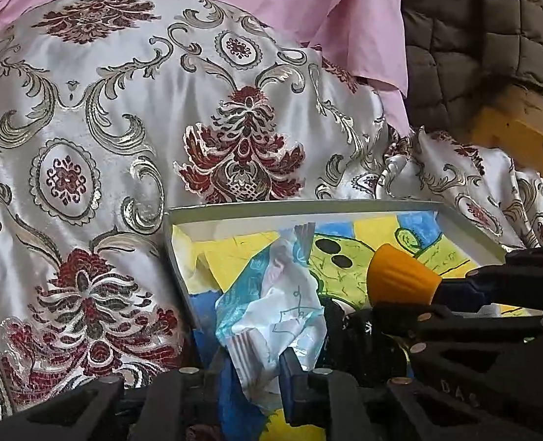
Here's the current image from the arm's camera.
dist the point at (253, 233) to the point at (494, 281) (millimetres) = 214
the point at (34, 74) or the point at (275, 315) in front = point at (275, 315)
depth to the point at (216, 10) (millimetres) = 474
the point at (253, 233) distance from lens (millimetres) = 326
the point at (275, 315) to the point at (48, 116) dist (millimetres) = 270
